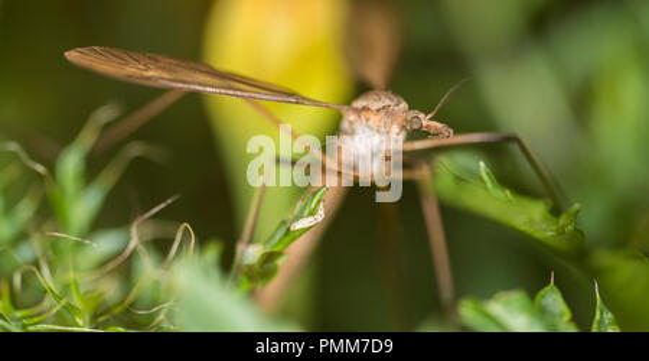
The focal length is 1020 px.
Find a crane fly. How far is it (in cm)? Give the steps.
Pixel: (355, 124)
Edge pixels: (69, 51), (558, 202)
Size in the image = √((558 - 69)² + (202 - 51)²) = 512 px
Real size ≈ 3.4 cm
Distance = focal length × real size / size in the image = 1020 × 3.4 / 512 = 6.8 cm
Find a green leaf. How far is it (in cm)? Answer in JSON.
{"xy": [511, 208], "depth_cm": 5.7}
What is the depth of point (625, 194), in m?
0.077
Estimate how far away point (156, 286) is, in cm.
6.5
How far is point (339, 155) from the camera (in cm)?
7.1
